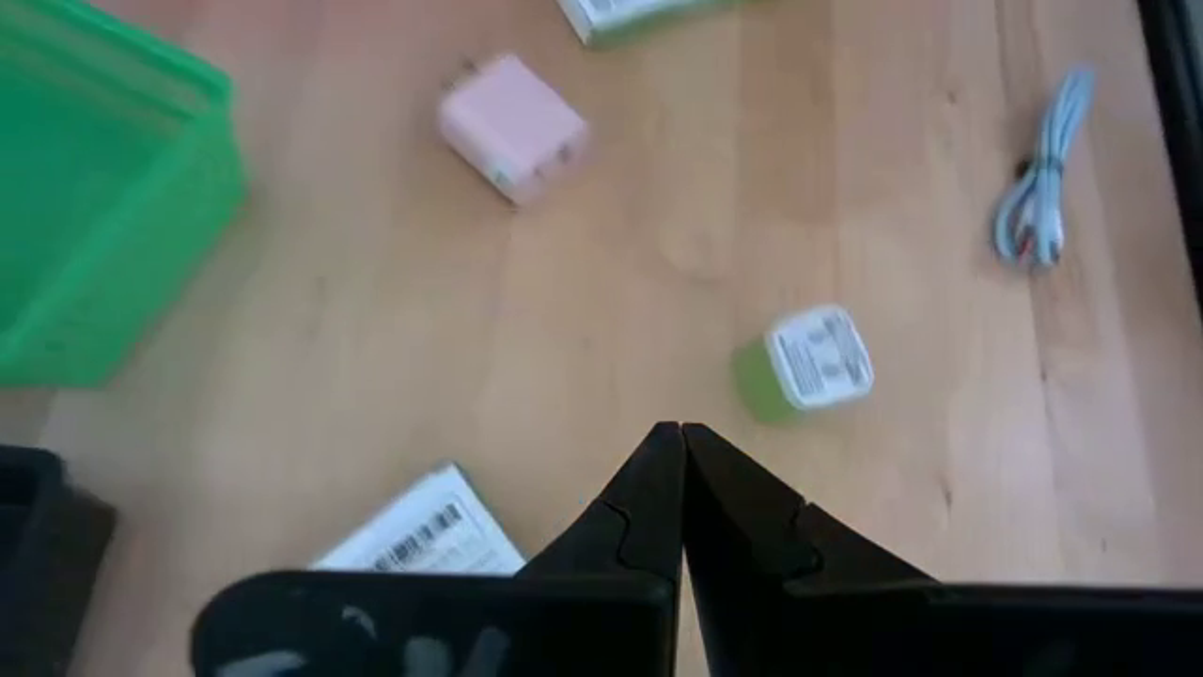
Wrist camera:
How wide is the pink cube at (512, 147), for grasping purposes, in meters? around 0.048 meters
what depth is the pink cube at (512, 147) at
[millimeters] around 225 millimeters
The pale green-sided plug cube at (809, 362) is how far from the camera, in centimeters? around 20.6 centimeters
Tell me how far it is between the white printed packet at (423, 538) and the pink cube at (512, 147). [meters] around 0.140 meters
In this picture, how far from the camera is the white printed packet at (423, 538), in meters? around 0.188 meters
